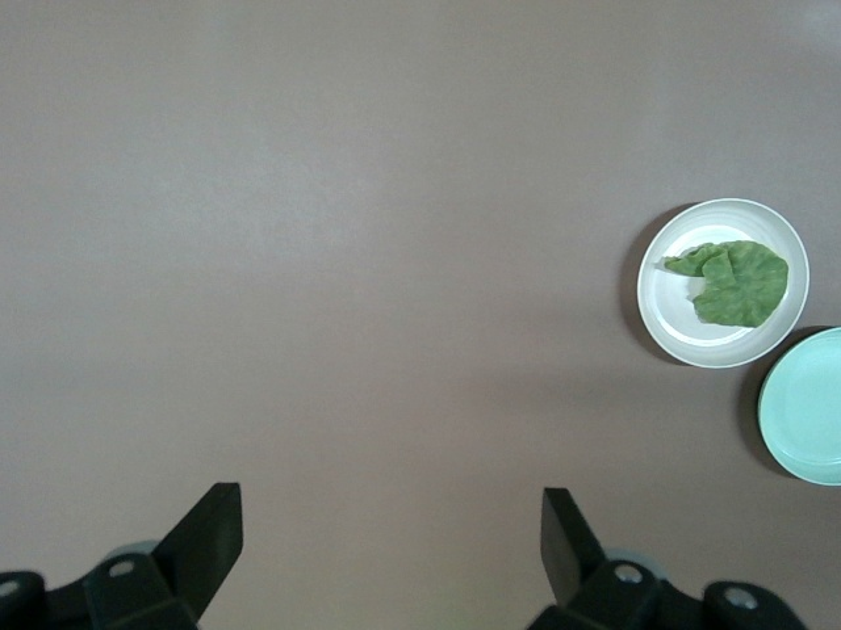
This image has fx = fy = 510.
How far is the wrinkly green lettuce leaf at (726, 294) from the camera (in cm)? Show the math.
Actual size ≈ 9.7 cm
Edge pixels: (726, 243), (726, 324)
Size in pixels = 324 - 243 = 81 px
Depth = focal length * actual size / size in pixels = 510 * 9.7 / 81 = 61.1 cm
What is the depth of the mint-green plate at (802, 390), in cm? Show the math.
Actual size ≈ 16.8 cm
Edge pixels: (799, 343), (799, 477)
Size in pixels = 477 - 343 = 134 px
Depth = focal length * actual size / size in pixels = 510 * 16.8 / 134 = 63.9 cm
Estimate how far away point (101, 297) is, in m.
0.62
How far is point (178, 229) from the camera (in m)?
0.61
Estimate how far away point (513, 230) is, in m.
0.60
